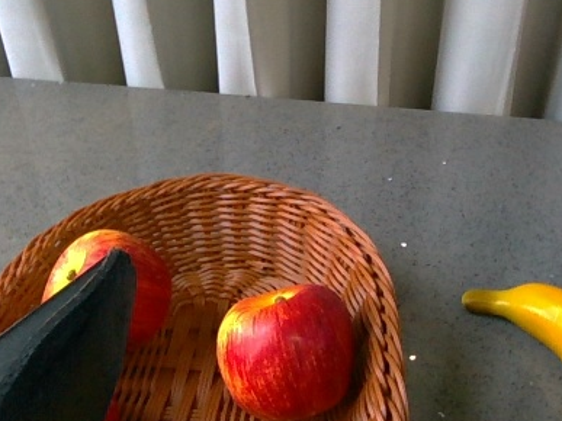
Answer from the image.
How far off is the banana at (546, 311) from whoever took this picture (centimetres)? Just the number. 38.3
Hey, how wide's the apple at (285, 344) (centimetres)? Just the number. 7.0
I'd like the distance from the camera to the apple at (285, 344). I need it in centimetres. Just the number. 28.2
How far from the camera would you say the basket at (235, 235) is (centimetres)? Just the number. 43.4
